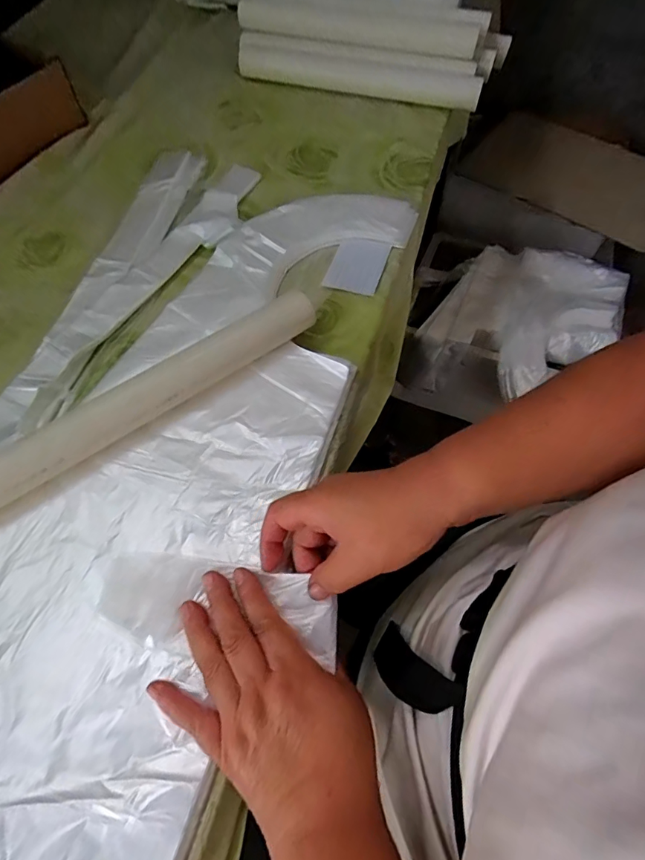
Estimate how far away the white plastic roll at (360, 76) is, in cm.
63.9
